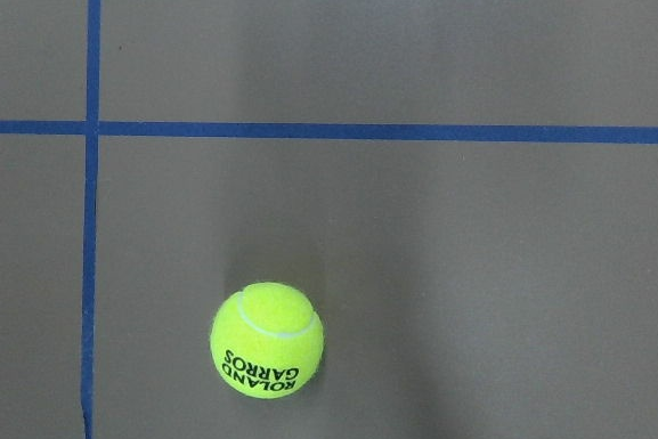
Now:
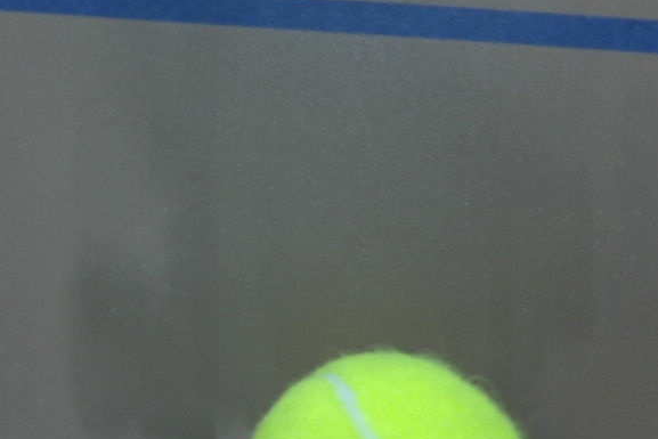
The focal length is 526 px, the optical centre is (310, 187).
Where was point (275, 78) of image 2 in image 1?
[240, 160]
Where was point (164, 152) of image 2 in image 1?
[196, 194]
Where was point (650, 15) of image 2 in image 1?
[408, 121]
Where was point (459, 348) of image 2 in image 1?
[325, 276]
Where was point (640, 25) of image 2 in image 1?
[404, 126]
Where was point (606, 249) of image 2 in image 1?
[390, 231]
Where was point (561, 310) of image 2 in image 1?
[370, 259]
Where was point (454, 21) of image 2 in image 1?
[318, 129]
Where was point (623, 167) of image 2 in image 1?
[397, 193]
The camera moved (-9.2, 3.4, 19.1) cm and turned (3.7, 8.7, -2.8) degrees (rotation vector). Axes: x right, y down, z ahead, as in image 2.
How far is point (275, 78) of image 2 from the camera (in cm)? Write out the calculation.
Same point in image 1: (240, 160)
Lens distortion: small
With the camera's turn undone = (240, 160) rotated by (-3.7, -8.7, 2.8) degrees = (157, 188)
Disparity in x = 157 - 275 = -118 px
Pixels from centre = 157 - 310 = -153 px
Depth = (focal length × move right - pixels from centre × move ahead) / disparity = (526 × (-9.2) - (-153) × 19.1) / (-118) = (-4839.2 - (-2922.3)) / (-118) = -1916.9 / (-118) = 16.2 cm
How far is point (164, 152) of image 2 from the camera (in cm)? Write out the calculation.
Same point in image 1: (196, 194)
Lens distortion: small
With the camera's turn undone = (196, 194) rotated by (-3.7, -8.7, 2.8) degrees = (107, 221)
Disparity in y = 221 - 152 = 69 px
Pixels from centre = 221 - 187 = 34 px
Depth = (focal length × move down - pixels from centre × move ahead) / disparity = (526 × 3.4 - 34 × 19.1) / 69 = (1788.4 - 649.4) / 69 = 1139 / 69 = 16.5 cm
